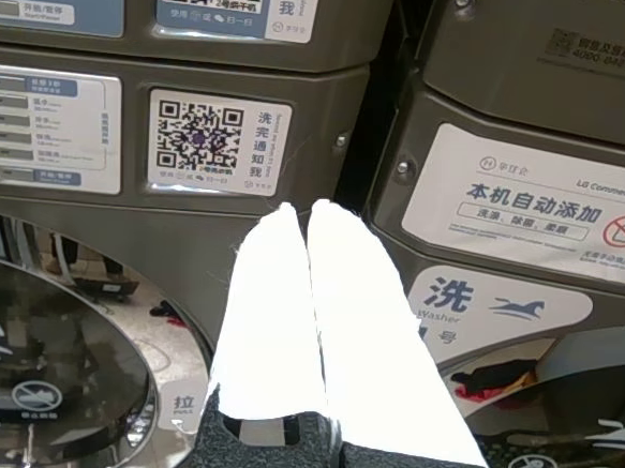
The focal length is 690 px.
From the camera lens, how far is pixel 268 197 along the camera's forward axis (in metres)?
0.550

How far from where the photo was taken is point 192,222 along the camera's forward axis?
0.560 metres

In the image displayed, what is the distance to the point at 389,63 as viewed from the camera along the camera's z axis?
519 millimetres

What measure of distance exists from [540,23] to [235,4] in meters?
0.184

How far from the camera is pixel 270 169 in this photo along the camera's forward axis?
1.745ft

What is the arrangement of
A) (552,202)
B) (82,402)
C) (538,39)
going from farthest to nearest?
(82,402) → (552,202) → (538,39)

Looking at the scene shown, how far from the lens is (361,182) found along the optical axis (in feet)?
1.972

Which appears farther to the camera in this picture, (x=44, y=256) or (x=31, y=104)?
(x=44, y=256)

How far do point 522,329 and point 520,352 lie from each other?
1.62 inches

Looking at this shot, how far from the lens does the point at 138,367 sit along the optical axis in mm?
701

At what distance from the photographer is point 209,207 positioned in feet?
1.813

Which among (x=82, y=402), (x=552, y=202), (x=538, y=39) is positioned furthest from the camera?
(x=82, y=402)

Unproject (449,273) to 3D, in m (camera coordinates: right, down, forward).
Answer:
(0.109, 0.032, 0.578)

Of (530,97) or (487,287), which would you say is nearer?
(530,97)

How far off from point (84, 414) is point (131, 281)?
240mm

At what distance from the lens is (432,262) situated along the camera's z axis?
573mm

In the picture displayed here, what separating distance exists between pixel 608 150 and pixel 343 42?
0.193 meters

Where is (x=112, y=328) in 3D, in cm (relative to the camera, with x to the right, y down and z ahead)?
(-19.5, 9.1, 66.0)

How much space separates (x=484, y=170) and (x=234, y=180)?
0.599ft

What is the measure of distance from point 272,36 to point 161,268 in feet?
0.775

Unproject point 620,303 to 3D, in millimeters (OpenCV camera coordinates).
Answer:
(247, 57, 589)

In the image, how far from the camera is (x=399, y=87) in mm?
519
